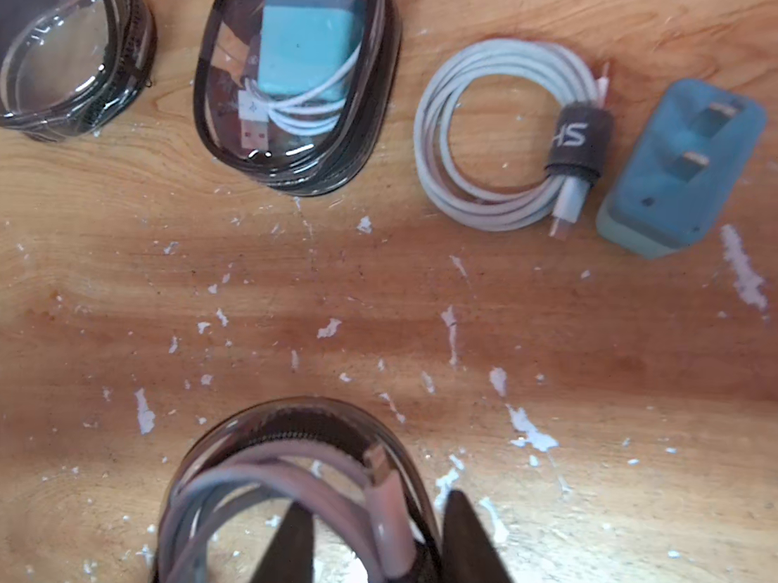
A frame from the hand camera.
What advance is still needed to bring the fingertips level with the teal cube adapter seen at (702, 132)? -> 6.9 cm.
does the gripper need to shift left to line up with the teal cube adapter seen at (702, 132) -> Nope.
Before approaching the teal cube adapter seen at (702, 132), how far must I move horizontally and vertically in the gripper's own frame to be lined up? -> 8.8 cm to the right and 5.6 cm up.
